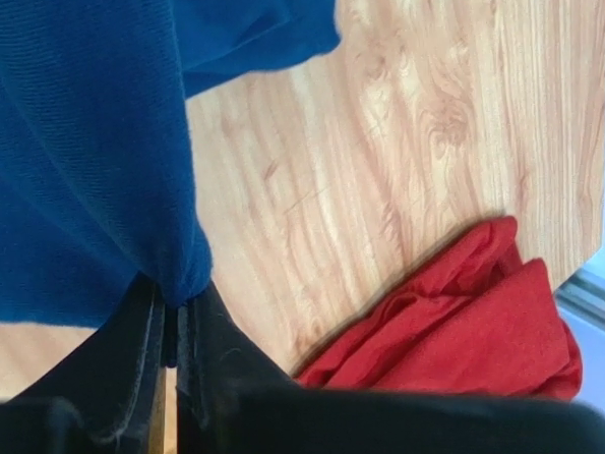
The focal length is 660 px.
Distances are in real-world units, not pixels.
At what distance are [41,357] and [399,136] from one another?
0.221 m

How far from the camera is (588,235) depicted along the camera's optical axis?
59.3cm

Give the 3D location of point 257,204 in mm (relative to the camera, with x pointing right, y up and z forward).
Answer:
(-23, 11, 327)

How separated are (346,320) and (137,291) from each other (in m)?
0.310

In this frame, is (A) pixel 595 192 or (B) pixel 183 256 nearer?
(B) pixel 183 256

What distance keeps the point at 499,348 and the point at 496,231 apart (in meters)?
0.081

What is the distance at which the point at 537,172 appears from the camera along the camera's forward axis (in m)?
0.491

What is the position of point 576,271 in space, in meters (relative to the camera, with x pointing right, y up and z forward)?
(0.225, -0.036, 0.610)

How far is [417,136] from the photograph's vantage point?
1.268ft

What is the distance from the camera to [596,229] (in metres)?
0.596

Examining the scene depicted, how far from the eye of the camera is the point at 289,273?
1.206 ft

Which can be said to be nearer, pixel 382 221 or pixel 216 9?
pixel 216 9

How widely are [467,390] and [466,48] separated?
231 mm

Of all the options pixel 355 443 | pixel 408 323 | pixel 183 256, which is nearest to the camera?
pixel 355 443

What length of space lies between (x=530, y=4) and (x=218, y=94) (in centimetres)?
21.2

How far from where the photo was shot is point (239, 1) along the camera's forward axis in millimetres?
240

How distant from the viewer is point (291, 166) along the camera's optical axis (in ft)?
1.087

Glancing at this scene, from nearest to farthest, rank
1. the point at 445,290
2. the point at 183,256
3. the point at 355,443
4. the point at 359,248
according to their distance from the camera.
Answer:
the point at 355,443, the point at 183,256, the point at 359,248, the point at 445,290

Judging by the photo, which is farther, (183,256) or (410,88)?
(410,88)

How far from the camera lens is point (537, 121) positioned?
0.461 meters

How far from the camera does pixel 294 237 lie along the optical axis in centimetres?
35.7

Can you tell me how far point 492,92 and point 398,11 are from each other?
0.107m

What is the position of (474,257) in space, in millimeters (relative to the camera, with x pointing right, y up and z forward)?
(109, -19, 461)
